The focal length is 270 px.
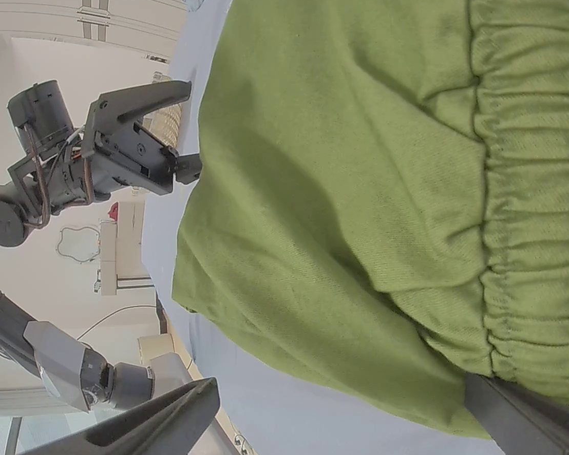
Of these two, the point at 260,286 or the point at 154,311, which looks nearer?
the point at 260,286

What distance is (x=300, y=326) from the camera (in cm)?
11.0

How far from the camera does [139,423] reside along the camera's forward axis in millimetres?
56

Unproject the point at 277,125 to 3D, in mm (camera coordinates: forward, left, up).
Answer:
(142, 5, 55)

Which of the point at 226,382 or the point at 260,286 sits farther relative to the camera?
the point at 226,382

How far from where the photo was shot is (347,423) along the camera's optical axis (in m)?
0.124

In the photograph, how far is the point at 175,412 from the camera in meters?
0.065

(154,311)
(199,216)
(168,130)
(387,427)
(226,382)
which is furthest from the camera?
(154,311)

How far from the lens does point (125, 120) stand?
0.569 feet

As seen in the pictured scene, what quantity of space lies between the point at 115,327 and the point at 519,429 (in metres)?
3.823

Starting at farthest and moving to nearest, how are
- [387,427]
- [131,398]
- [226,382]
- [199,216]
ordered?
[131,398], [226,382], [199,216], [387,427]

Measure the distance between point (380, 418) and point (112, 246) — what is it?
3.421m

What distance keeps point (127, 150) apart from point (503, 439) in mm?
279

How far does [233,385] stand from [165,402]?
0.215 metres

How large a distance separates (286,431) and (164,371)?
1.107ft

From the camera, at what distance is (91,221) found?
274.5cm

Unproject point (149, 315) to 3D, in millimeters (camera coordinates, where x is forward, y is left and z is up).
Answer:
(3198, 1774, -1082)

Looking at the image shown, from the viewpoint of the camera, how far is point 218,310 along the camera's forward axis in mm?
156

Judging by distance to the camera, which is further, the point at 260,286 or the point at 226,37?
the point at 226,37

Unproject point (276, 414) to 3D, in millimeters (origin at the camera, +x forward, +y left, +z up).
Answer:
(184, 12, -148)

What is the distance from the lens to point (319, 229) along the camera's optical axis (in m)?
0.117

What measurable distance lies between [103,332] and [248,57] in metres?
3.731

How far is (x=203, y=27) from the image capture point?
592mm
